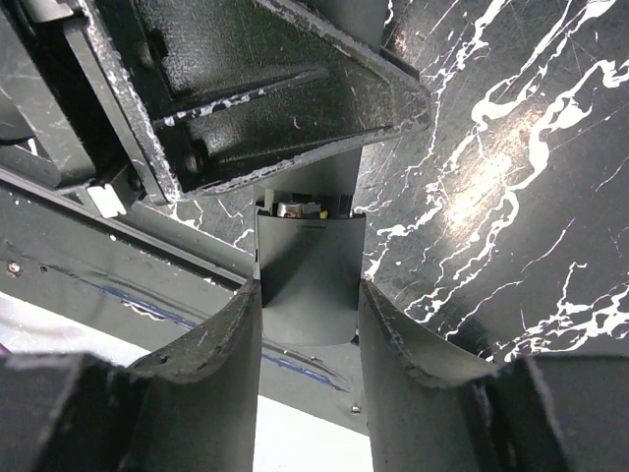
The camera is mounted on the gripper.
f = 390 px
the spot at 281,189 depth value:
134 millimetres
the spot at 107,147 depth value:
103 millimetres
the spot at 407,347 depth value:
82 millimetres
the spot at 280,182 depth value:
135 millimetres
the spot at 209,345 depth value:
85 millimetres
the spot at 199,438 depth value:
62 millimetres
